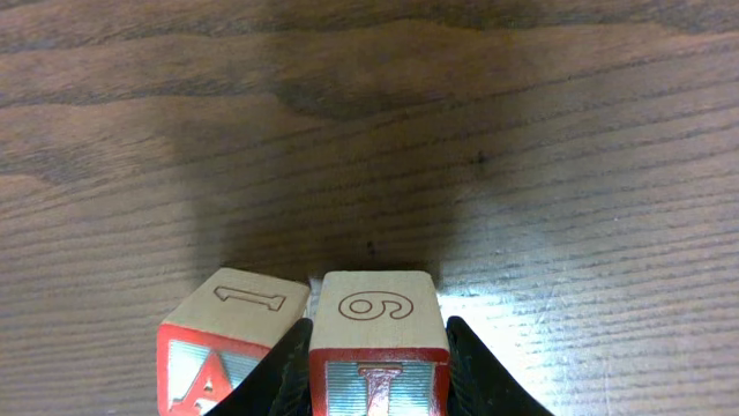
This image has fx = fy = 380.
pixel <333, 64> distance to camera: 9cm
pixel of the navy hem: Not visible
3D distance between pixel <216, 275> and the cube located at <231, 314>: 2cm
